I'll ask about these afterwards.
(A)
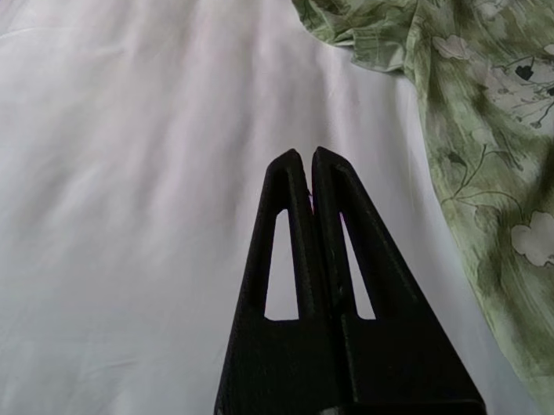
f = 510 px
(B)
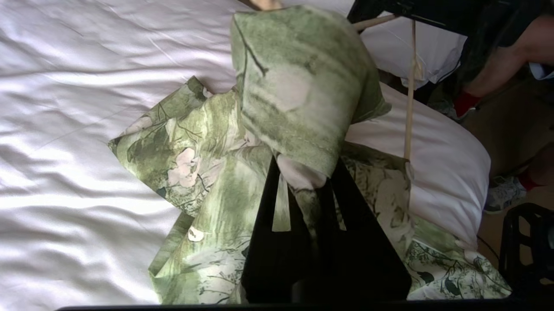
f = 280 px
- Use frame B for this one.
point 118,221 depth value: 12 inches
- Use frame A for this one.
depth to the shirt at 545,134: 15 inches
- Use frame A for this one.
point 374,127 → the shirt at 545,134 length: 5 inches
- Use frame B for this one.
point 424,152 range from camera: 17 inches
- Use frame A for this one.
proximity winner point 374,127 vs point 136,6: Point 374,127
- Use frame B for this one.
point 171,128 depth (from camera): 12 inches
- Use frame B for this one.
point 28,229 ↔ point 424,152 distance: 20 inches
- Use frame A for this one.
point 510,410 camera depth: 11 inches
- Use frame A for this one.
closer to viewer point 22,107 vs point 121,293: Point 121,293
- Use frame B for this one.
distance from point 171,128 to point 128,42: 8 inches
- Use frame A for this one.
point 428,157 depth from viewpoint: 15 inches
